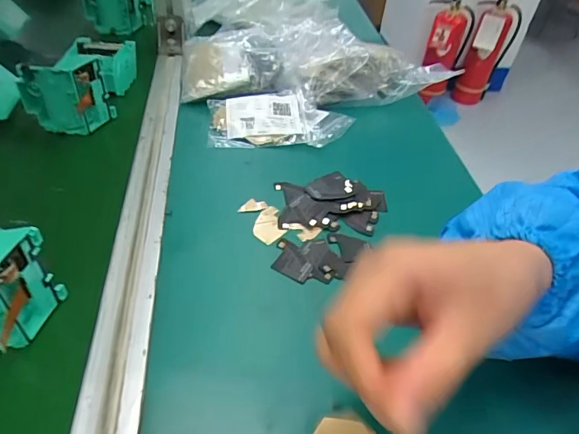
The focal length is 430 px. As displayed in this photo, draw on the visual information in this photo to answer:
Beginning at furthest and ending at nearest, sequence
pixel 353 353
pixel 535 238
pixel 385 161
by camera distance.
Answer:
1. pixel 385 161
2. pixel 535 238
3. pixel 353 353

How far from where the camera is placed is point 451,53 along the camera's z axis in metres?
1.830

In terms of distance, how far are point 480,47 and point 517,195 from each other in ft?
6.095

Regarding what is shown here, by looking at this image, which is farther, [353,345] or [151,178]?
[151,178]

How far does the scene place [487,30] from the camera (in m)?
1.836

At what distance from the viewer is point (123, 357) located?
277 millimetres

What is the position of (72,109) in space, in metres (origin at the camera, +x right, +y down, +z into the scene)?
(-0.224, -0.111, 0.440)

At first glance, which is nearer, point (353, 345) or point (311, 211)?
point (353, 345)

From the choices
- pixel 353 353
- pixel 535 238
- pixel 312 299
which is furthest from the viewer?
pixel 312 299

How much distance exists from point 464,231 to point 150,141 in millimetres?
322

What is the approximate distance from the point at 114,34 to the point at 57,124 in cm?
26.1

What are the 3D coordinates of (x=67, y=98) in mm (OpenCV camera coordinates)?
(-226, -120, 433)

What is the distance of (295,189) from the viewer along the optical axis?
0.409m

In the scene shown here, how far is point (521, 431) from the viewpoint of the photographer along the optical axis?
0.266 m

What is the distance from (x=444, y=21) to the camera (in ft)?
5.872

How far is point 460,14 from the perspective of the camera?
5.854 ft

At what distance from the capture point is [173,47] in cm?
59.8

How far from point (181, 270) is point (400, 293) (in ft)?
0.658

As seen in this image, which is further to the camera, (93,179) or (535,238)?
(93,179)

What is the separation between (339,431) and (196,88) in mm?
383

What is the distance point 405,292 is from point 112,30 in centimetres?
63.5

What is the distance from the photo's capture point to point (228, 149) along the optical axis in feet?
1.469

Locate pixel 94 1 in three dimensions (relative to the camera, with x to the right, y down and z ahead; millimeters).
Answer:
(-282, -312, 618)
